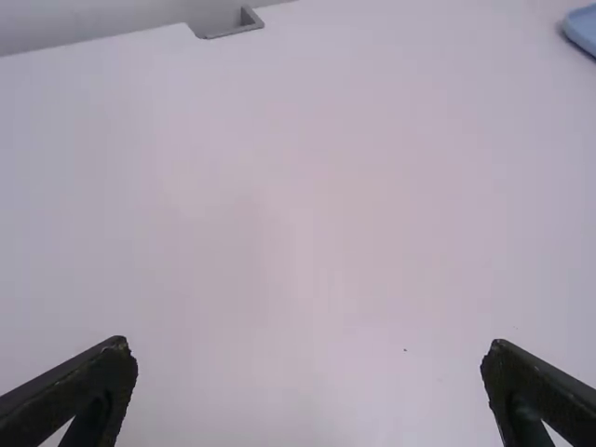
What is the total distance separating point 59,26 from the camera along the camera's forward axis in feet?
0.96

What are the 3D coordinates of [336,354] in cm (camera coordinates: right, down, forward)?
(1.6, 6.8, 19.4)

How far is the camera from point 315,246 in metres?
0.23

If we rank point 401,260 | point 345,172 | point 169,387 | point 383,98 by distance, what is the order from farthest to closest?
point 383,98
point 345,172
point 401,260
point 169,387

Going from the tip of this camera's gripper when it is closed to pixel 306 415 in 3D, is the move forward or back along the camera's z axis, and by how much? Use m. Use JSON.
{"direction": "forward", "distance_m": 0.081}

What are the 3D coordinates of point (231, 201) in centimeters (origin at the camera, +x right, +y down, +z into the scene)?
(-4.8, -1.6, 23.3)

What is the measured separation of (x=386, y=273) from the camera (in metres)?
0.22

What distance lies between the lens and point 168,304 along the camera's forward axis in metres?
0.19

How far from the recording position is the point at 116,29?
12.45 inches

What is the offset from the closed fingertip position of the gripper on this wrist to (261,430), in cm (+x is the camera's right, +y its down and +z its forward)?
(-2.2, 6.1, 7.5)

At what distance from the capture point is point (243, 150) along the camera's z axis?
256 millimetres

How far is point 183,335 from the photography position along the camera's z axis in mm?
186

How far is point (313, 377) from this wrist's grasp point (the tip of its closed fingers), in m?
0.10

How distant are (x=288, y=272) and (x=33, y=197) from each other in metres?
0.15

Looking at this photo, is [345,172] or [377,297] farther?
[345,172]

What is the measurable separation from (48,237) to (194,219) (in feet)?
0.26

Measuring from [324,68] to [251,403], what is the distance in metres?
0.27

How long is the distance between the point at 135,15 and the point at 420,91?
10.27 inches

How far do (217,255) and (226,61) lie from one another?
0.591 ft

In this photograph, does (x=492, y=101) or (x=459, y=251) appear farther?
(x=492, y=101)

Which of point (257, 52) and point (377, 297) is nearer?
point (377, 297)

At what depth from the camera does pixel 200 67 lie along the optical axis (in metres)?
0.29

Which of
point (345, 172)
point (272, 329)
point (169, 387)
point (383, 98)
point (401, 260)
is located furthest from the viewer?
point (383, 98)

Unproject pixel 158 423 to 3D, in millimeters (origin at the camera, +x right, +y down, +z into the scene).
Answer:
(-67, 90, 164)

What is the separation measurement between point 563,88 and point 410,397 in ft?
1.19

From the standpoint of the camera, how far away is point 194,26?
347mm

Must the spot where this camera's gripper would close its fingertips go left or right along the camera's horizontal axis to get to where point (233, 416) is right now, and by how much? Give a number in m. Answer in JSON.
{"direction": "left", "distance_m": 0.035}
